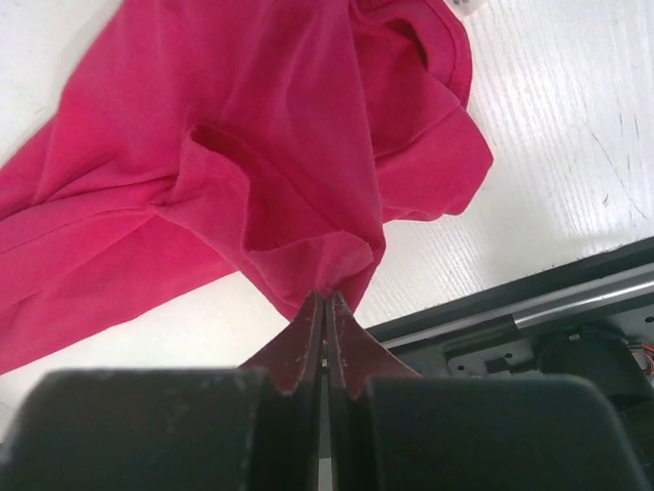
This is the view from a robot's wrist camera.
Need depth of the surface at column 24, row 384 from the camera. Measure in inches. 18.4 inches
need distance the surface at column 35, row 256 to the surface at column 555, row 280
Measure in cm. 40.5 centimetres
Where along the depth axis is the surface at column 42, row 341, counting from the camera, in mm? 393 millimetres
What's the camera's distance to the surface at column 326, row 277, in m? 0.148 metres
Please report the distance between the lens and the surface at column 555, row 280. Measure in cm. 29.2 centimetres
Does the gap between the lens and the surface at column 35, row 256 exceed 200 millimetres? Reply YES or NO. YES
